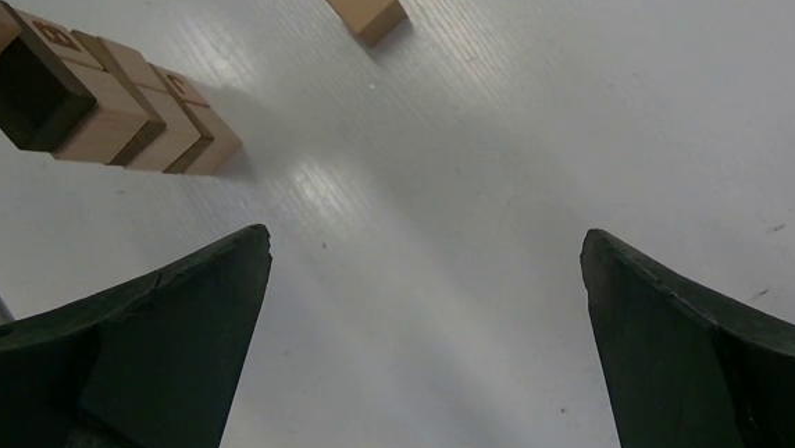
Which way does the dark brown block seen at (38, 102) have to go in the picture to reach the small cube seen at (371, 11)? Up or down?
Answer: Up.
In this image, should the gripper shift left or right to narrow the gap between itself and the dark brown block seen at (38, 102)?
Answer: Left.
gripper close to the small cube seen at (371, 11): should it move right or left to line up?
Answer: Left.
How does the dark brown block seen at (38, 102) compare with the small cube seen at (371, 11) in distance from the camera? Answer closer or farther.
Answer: Closer.
